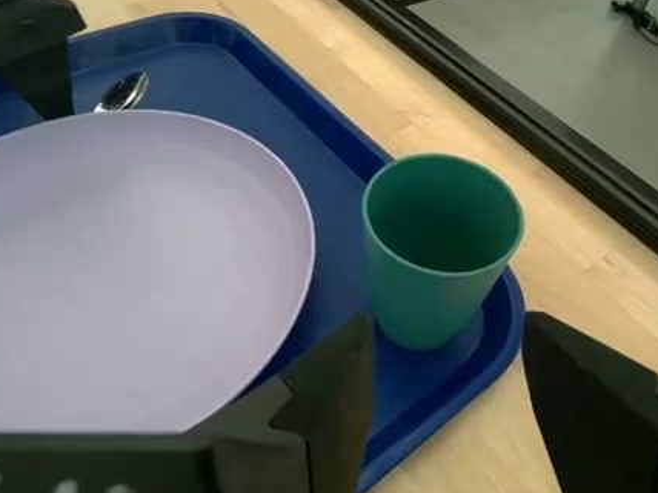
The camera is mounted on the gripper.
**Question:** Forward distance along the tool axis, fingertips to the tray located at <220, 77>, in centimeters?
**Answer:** In the gripper's forward direction, the gap from the tips to the tray located at <220, 77> measures 37.8 centimeters.

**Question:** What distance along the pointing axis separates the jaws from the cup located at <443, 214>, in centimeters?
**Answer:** In the gripper's forward direction, the gap from the tips to the cup located at <443, 214> measures 17.5 centimeters.

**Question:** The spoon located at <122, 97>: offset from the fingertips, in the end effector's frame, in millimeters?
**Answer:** Measured from the fingertips in the tool frame, the spoon located at <122, 97> lies 229 millimeters to the left, 30 millimeters up and 306 millimeters forward.

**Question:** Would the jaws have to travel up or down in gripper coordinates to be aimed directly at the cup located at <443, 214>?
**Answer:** For pointing at the cup located at <443, 214>, the required vertical shift in the gripper's frame is down.

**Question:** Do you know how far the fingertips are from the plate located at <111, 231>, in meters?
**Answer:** Distance from the claw tips to the plate located at <111, 231> is estimated at 0.293 meters.

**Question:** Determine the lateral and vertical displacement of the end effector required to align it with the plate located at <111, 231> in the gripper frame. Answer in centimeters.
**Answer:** The alignment correction needed for the plate located at <111, 231> in the gripper frame is 20.0 centimeters to the left and 4.8 centimeters down.

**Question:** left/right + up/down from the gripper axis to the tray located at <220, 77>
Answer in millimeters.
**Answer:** The sideways and vertical offset from the gripper's axis to the tray located at <220, 77> is 174 millimeters to the left and 42 millimeters up.

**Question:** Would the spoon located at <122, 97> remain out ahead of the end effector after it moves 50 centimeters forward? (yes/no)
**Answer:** no

